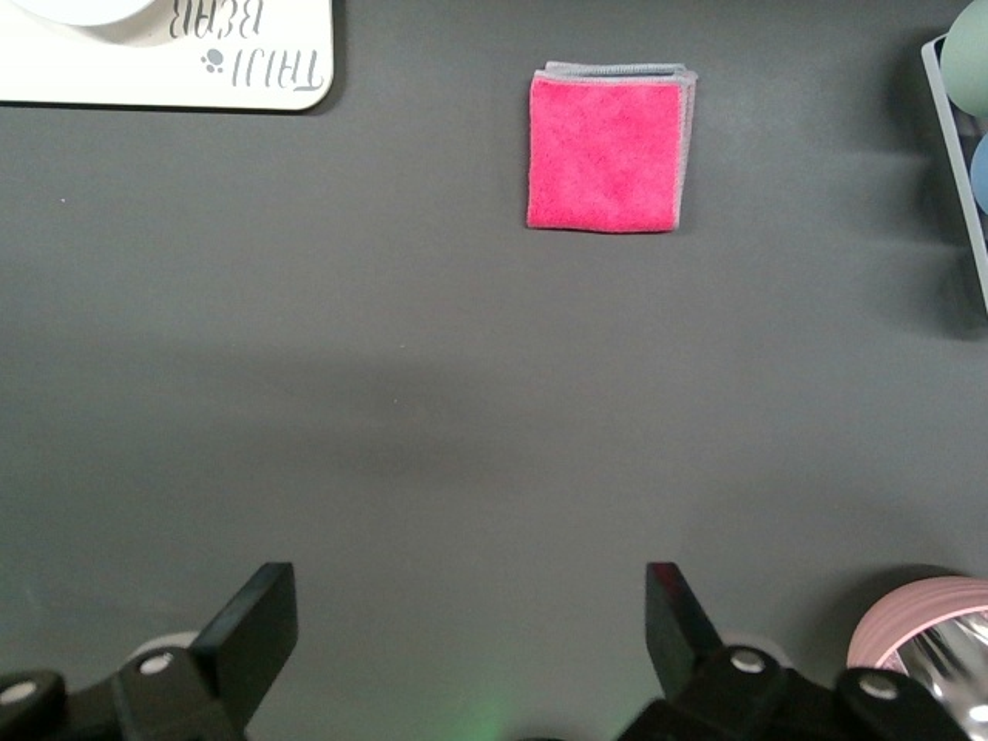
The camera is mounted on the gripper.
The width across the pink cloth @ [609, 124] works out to 12.1 cm.
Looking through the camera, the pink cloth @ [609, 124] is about 45.8 cm away.
